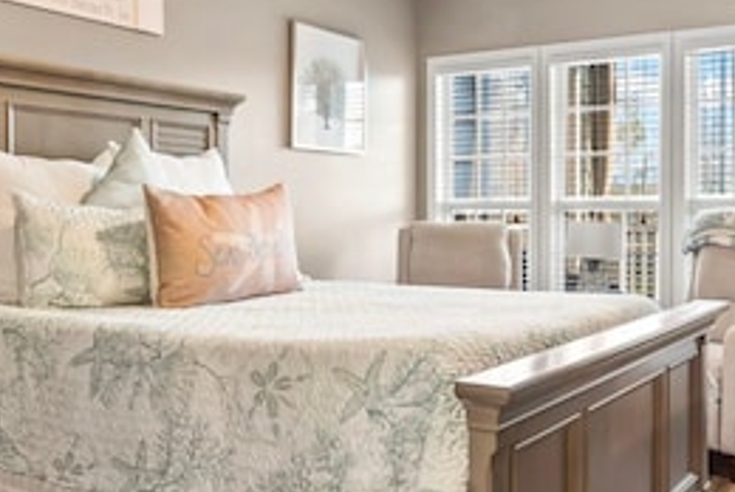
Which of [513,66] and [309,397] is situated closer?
[309,397]

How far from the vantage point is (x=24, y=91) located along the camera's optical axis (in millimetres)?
3135

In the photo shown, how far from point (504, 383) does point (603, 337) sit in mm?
623

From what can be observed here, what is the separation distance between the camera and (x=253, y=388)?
1849 mm

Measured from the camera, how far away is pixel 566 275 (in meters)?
5.25

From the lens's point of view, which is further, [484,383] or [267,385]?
[267,385]

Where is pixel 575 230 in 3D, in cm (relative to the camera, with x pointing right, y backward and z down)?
(122, -503, -9)

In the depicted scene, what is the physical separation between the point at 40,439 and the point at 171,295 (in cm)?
55

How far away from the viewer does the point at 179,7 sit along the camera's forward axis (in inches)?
155

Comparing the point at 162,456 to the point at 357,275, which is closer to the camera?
the point at 162,456

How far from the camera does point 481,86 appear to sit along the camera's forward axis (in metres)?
5.47

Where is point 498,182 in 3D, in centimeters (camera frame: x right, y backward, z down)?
(84, -544, -40)

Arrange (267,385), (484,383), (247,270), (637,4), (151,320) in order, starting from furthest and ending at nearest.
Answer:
(637,4), (247,270), (151,320), (267,385), (484,383)

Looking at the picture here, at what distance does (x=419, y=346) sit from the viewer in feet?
5.65

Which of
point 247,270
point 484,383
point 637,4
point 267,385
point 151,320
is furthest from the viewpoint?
point 637,4

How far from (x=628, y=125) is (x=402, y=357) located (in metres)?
3.69

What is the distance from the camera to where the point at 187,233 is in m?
2.65

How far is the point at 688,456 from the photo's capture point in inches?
106

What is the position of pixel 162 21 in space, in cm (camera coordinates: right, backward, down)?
(-90, -384, -99)

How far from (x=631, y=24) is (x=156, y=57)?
2672 mm

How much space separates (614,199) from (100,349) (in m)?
3.60

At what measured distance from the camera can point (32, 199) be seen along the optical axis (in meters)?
2.66

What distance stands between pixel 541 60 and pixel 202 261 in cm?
319
